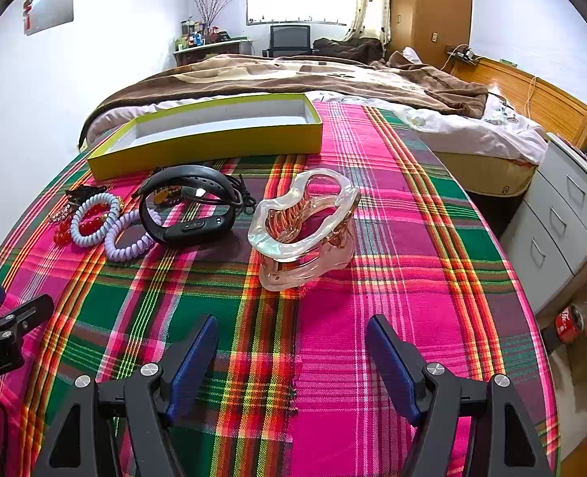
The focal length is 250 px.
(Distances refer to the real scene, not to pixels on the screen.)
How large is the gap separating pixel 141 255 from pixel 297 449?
154 millimetres

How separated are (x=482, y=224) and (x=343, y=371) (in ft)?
0.606

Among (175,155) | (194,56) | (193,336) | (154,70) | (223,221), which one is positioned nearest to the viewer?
(193,336)

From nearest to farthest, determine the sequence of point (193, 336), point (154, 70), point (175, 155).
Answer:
1. point (193, 336)
2. point (175, 155)
3. point (154, 70)

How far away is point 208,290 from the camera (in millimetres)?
135

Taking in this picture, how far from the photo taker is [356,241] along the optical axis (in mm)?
164

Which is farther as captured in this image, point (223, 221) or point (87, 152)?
point (87, 152)

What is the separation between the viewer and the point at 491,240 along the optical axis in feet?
0.547

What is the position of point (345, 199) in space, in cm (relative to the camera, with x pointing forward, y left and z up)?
(12.2, -2.6, 1.9)

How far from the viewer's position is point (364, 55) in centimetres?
191.7

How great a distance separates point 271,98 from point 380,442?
0.399m

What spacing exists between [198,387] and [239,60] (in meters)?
1.514

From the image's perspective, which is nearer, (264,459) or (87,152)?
(264,459)

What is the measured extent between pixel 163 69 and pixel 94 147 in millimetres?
2255

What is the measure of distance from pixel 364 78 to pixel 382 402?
1.323 metres

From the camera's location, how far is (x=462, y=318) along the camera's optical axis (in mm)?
119

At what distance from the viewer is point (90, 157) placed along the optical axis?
0.724 feet

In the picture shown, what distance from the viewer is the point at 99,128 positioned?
63.4 cm

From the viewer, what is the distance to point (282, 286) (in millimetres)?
124

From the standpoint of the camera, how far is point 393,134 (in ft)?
1.025

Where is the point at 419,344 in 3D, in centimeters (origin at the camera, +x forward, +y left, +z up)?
(11.0, -6.6, -5.4)

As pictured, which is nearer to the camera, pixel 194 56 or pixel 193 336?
pixel 193 336

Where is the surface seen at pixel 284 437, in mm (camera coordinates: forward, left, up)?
(80, 4, -82)
